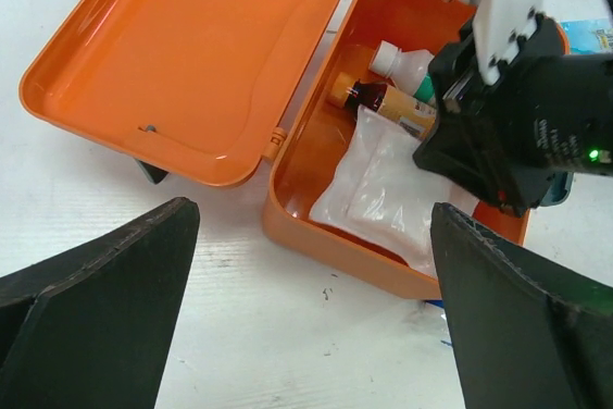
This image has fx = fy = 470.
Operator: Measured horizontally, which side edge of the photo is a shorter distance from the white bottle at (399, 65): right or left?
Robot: Right
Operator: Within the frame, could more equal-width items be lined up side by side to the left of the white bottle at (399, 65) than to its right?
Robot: Yes
